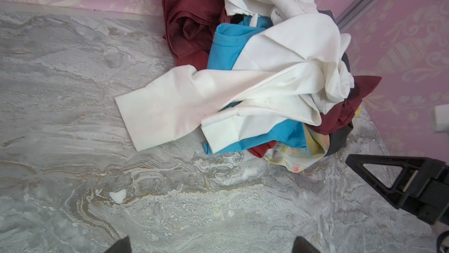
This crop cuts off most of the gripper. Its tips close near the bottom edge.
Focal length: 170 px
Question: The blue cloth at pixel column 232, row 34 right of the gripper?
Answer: Yes.

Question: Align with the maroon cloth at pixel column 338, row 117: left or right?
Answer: Right.

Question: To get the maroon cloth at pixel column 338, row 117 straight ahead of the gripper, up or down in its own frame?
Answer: Down.

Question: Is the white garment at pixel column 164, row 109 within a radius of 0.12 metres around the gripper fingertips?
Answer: No.

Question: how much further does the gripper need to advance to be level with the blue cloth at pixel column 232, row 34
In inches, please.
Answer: Roughly 10.7 inches.

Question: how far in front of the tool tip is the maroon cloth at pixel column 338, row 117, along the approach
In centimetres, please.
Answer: Roughly 31.3 centimetres.

